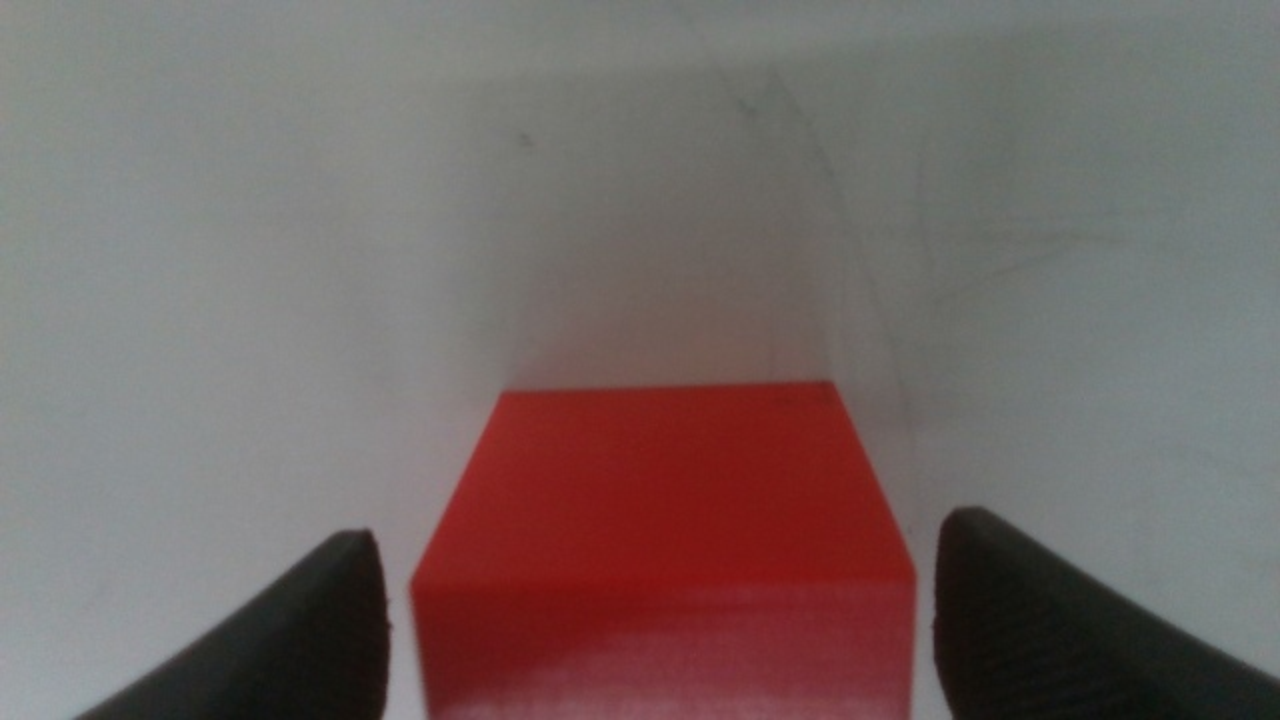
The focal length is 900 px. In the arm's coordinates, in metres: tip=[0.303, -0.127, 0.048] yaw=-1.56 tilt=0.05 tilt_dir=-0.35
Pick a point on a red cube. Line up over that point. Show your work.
Red cube: at (671, 531)
Spot straight below the gripper: (669, 596)
Error right in the picture ≈ 0.000 m
Error up in the picture ≈ 0.014 m
Picture right, in the arm's axes = (cos(yaw), sin(yaw)) = (cos(-1.56), sin(-1.56)) = (0.011, -1.000)
Picture up, in the arm's axes = (-sin(yaw), cos(yaw)) = (1.000, 0.011)
Move = error right × picture right + error up × picture up = 0.000 × (0.011, -1.000) + 0.014 × (1.000, 0.011) = (0.014, 0.000) m
New position = tip + move = (0.303, -0.127) + (0.014, 0.000) = (0.317, -0.127) m
Distance to move = √(0.014² + 0.000²) = 0.014 m
Lined up to begin with (within 0.02 m)? 0.014 < 0.02, so yes
